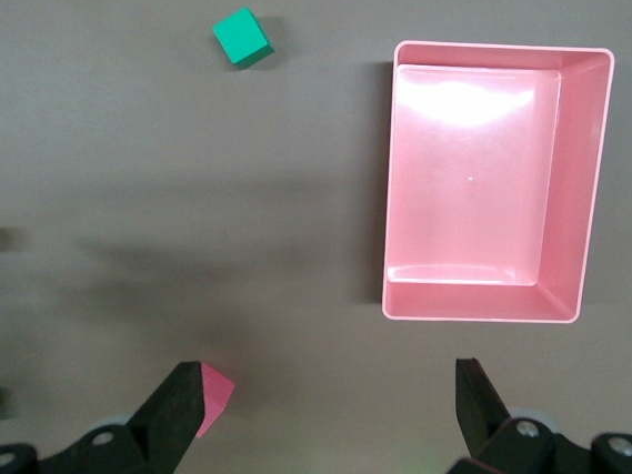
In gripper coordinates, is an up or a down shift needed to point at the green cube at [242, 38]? Up.
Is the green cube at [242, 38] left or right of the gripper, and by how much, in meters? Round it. 0.12 meters left.
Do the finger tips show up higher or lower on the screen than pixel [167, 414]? Higher.
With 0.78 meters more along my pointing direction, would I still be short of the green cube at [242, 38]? No.
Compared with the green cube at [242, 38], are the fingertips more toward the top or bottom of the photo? Bottom.
